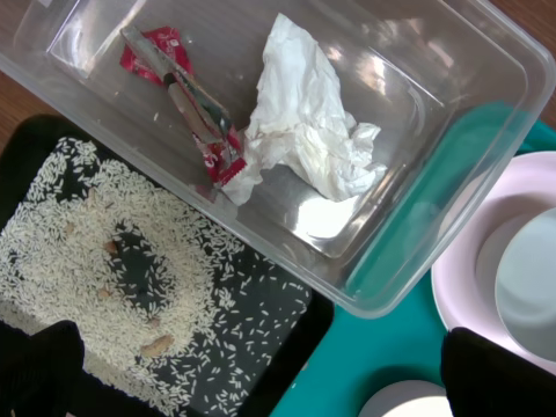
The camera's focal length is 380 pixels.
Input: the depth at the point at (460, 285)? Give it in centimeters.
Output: About 31.3 cm from the camera.
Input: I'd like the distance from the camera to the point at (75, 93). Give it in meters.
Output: It's about 0.280 m away.
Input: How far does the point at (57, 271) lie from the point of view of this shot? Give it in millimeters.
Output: Close to 306 mm.
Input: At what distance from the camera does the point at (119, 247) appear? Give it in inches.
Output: Its depth is about 12.1 in.
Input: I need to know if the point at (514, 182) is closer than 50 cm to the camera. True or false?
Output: True
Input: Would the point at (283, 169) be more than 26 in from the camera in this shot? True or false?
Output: False
